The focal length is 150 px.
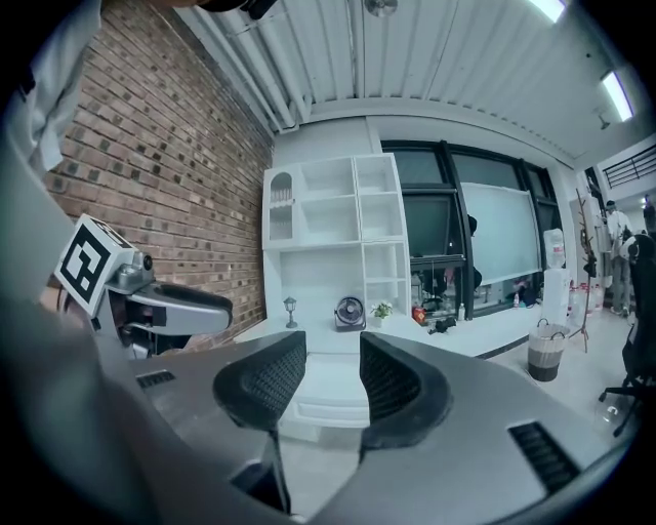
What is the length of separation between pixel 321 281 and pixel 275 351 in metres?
1.24

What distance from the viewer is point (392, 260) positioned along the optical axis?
48.42 inches

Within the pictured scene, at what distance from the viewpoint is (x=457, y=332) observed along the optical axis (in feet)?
3.81

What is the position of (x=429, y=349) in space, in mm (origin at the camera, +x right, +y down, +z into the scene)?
(56, 51, 70)

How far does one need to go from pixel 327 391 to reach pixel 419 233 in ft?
5.60

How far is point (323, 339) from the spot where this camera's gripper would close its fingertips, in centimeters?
72.5

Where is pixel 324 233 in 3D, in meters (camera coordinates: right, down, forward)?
(-0.042, -0.203, 1.271)

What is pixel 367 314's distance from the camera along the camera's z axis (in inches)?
39.96

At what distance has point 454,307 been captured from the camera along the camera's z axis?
61.49 inches

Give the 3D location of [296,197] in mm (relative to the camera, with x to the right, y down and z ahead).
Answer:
(-234, -431, 1053)

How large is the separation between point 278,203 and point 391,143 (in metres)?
1.64

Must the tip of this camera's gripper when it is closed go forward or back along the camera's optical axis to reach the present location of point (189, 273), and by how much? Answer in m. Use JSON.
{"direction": "forward", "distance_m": 0.498}

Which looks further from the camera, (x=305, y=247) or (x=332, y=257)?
(x=332, y=257)

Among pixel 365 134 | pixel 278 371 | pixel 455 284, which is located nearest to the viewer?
pixel 278 371

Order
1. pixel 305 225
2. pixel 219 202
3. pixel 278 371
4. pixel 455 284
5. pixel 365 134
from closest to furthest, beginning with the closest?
pixel 278 371 < pixel 219 202 < pixel 305 225 < pixel 365 134 < pixel 455 284

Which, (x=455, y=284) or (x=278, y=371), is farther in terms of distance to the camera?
(x=455, y=284)

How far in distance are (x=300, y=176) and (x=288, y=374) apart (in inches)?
49.96

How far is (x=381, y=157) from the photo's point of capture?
98.5 centimetres

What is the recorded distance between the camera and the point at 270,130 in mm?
1379

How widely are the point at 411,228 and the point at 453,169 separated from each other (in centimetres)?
94.7

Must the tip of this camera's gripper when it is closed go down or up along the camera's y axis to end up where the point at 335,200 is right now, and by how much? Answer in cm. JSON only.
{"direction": "up", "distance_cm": 46.0}

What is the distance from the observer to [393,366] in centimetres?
6.7

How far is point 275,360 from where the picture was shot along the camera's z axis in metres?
0.07

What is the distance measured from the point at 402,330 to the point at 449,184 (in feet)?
5.84

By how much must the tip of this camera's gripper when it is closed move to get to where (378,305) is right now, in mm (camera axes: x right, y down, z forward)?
(285, 214, 726)

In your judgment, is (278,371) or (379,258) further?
(379,258)

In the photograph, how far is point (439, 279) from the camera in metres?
1.59
